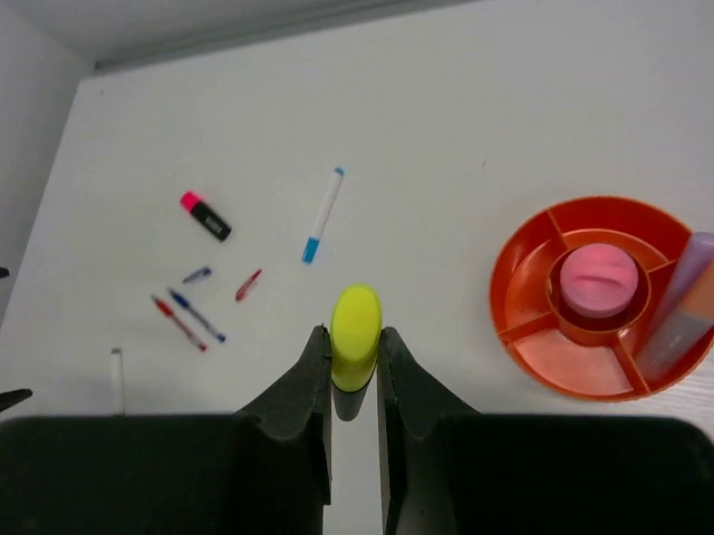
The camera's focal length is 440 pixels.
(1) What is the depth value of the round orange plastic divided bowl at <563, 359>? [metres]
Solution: Roughly 0.360 metres
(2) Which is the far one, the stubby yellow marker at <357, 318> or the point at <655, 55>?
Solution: The point at <655, 55>
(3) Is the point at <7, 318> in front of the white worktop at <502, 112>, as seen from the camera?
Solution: No
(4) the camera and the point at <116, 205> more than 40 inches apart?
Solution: No
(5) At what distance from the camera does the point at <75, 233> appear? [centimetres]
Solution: Roughly 75.1 centimetres
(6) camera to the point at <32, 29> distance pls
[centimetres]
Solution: Roughly 85.2 centimetres
